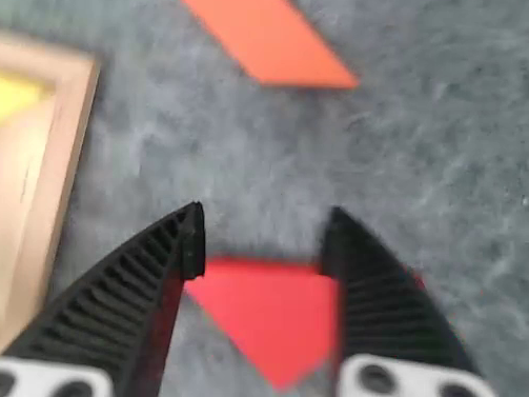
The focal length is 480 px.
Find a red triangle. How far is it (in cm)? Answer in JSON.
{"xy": [267, 313], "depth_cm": 17.5}
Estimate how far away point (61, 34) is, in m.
0.17
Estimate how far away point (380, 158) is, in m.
0.17
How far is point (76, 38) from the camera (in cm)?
17.4
